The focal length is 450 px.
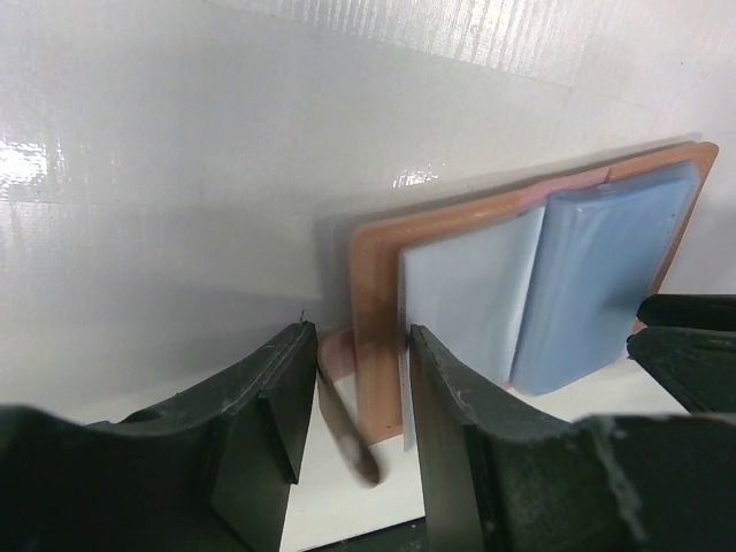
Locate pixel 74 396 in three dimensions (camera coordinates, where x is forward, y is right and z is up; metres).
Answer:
(0.128, -0.086, -0.033)

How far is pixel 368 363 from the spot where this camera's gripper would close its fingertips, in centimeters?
1.5

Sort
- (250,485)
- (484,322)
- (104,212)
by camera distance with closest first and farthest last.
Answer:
(250,485), (104,212), (484,322)

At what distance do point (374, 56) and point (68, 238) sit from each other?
8.9 centimetres

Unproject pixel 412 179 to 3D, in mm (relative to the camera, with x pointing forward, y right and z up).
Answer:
(138, 12, 31)

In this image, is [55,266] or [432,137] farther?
[432,137]

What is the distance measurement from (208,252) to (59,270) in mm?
36

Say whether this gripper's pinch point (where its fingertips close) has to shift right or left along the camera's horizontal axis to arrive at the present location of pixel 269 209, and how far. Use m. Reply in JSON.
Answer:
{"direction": "left", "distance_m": 0.024}

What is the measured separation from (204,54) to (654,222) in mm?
167

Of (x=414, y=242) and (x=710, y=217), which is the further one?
(x=710, y=217)

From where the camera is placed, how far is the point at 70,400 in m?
0.128

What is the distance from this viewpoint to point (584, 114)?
0.497 ft

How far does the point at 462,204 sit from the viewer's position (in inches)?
5.74

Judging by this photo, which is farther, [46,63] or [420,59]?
[420,59]

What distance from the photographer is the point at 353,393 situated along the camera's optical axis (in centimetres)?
17.0

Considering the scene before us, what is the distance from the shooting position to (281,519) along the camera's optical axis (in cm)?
10.5

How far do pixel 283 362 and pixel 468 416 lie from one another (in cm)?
4.9

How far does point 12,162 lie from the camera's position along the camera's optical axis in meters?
0.097

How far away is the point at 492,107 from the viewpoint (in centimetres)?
13.7

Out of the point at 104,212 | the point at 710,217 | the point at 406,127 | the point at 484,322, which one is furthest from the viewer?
the point at 710,217

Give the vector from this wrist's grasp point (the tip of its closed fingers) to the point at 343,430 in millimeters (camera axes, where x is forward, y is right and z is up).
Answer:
(25, -7, -42)

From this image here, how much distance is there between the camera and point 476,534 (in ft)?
0.204

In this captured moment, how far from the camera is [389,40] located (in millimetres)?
115

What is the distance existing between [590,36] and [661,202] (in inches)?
2.76

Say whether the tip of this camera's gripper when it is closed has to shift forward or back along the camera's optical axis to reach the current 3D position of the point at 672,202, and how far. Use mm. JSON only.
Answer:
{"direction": "forward", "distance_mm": 23}

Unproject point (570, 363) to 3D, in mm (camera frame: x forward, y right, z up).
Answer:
(199, 88, -37)

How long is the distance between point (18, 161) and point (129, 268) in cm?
3.3
